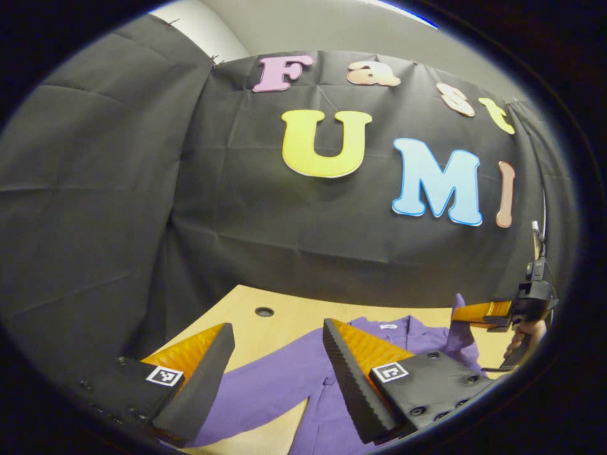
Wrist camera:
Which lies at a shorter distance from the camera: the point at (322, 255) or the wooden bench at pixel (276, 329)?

The wooden bench at pixel (276, 329)

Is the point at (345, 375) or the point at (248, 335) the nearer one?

The point at (345, 375)

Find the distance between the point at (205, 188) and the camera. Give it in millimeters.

836 mm

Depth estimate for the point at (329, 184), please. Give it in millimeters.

742 mm

